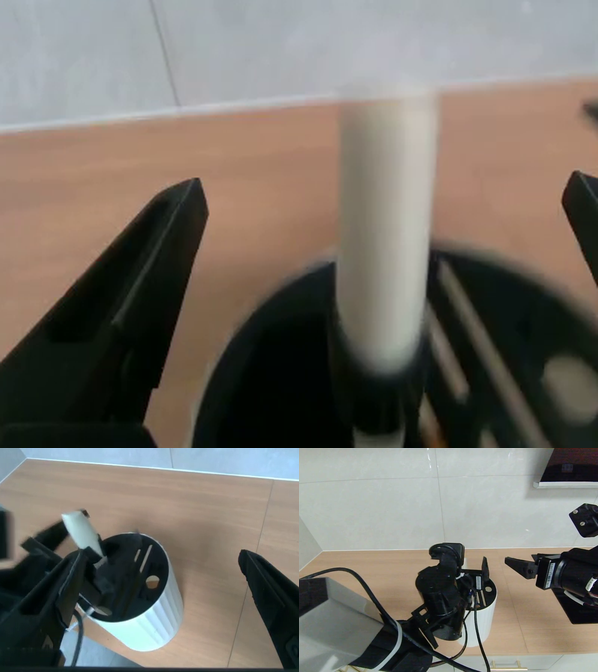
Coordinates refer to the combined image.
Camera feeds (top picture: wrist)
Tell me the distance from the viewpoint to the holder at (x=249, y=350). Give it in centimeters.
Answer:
roughly 17 cm
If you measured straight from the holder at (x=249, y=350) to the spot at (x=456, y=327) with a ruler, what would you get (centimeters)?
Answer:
roughly 8 cm
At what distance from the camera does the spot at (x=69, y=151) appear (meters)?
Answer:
roughly 0.57 m
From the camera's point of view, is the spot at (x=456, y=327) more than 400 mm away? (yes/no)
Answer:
no
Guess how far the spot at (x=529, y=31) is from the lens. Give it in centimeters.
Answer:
roughly 60 cm
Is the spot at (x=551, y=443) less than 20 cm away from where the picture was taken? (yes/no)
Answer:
yes
